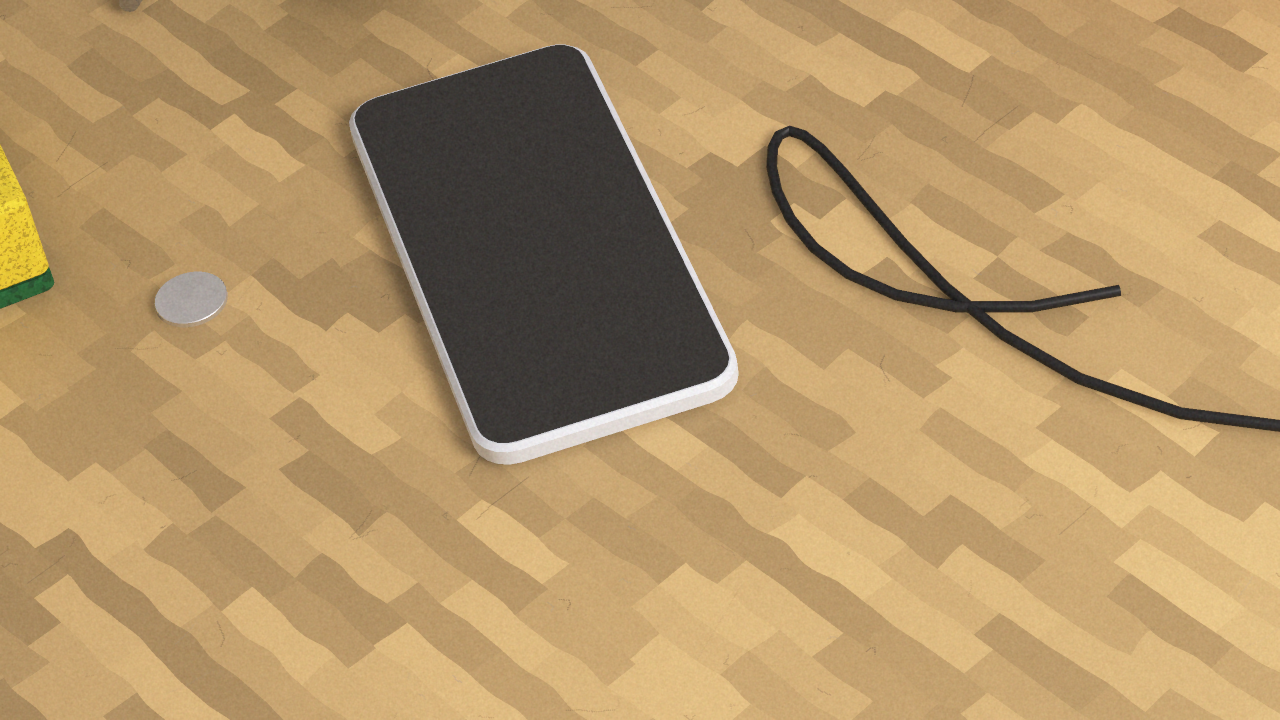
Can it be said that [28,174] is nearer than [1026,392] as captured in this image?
No

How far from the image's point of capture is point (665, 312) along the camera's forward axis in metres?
0.918

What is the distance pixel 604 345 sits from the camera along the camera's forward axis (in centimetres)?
91.2

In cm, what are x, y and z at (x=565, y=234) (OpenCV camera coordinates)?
(-2.2, -3.6, 94.5)

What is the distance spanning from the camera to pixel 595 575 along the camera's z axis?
865 millimetres

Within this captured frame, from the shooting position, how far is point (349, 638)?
85.9 cm

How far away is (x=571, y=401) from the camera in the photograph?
898mm

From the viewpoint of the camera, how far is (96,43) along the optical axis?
41.09 inches

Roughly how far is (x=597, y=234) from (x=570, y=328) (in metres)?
0.038

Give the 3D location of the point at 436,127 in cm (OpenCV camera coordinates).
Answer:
(-6.1, -7.0, 98.4)

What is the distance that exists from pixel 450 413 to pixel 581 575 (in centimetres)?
7.3

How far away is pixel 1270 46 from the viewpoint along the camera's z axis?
0.979m

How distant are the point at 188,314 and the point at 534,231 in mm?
104

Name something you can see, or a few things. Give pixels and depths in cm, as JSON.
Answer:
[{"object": "phone", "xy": [540, 255], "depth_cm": 94.0}]

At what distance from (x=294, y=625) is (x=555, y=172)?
6.84 inches

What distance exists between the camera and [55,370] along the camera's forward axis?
94.2 cm

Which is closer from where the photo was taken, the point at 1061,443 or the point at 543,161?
the point at 1061,443
